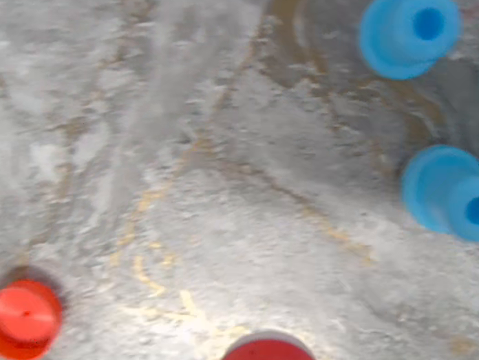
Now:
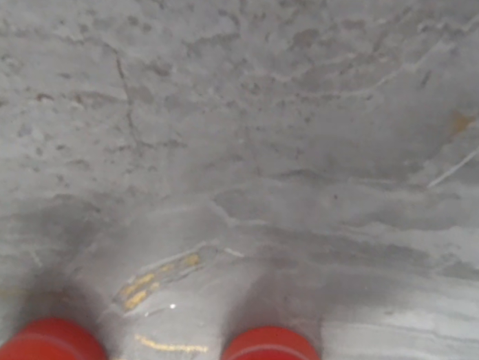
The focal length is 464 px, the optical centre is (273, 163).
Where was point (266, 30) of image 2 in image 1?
out of view
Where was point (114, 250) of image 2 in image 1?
out of view
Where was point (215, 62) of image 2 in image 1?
out of view
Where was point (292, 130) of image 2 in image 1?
out of view
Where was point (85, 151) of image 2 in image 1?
out of view
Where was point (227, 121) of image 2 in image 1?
out of view
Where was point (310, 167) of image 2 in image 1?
out of view
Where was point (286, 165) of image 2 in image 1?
out of view
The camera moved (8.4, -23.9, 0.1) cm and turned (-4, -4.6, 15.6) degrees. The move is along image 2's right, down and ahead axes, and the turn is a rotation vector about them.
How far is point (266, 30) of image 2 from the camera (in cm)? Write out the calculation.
Same point in image 1: out of view, so can't triangulate
Depth by eye: about 9.9 cm
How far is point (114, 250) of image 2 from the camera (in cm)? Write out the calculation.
Same point in image 1: out of view, so can't triangulate
Depth by eye: about 11.0 cm
